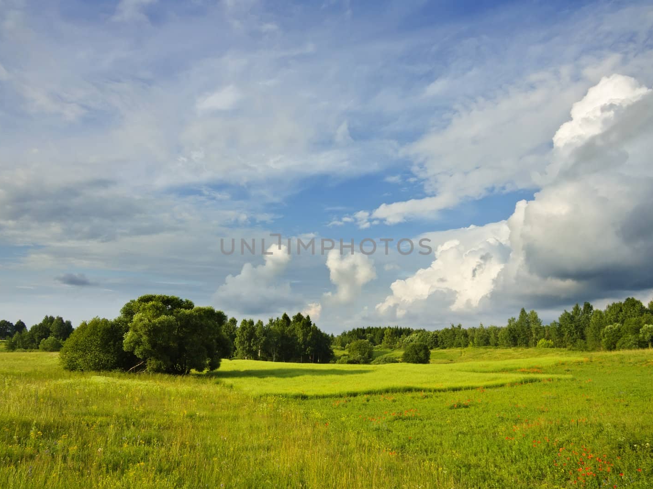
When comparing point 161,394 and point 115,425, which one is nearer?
point 115,425

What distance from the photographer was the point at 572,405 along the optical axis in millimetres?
21529

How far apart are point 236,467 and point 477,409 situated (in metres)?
16.3

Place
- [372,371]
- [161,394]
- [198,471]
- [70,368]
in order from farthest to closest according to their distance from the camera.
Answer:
1. [372,371]
2. [70,368]
3. [161,394]
4. [198,471]

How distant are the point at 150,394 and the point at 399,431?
13.9 meters

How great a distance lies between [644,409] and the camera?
19.9m

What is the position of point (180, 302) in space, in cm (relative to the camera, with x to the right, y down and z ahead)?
(-1837, 738, 4760)

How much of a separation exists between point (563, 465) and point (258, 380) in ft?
100

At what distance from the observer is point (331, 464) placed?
10167mm

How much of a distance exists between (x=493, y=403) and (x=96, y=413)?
21470 mm

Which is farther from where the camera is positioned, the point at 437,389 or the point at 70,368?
the point at 70,368

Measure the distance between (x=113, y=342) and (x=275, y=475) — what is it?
3979cm

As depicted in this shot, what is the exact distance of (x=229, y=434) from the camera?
1342 cm

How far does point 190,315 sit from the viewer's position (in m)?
42.9

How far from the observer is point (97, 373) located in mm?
38583

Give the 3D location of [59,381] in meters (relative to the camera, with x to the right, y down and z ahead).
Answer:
(-18.55, 9.55, 26.21)

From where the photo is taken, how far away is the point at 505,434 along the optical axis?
15.5m

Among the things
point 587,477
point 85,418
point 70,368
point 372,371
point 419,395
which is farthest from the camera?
point 372,371

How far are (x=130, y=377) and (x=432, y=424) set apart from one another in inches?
1179

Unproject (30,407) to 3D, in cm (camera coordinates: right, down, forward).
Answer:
(-1038, 576, 1323)

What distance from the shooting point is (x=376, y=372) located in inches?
1924

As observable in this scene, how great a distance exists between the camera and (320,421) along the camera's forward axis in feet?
59.9

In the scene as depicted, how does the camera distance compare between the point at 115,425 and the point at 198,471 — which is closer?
the point at 198,471
